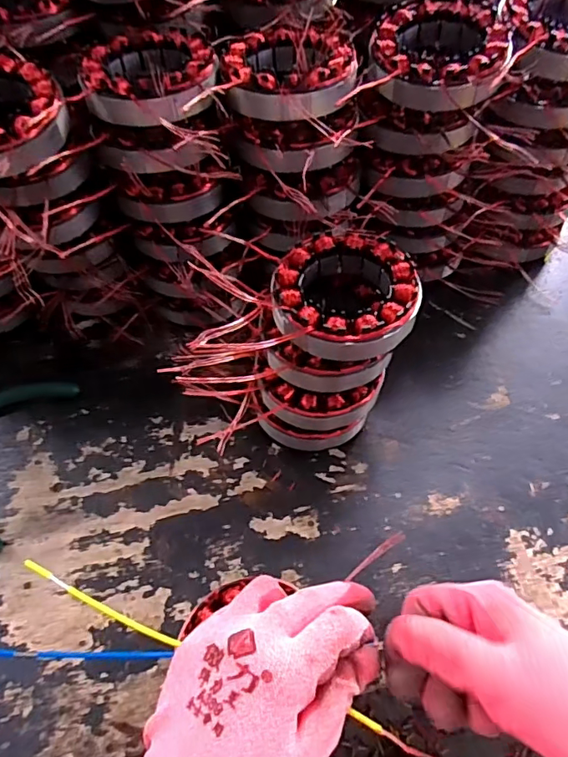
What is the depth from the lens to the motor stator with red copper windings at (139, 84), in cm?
32.1
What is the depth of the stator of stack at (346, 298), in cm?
30.5
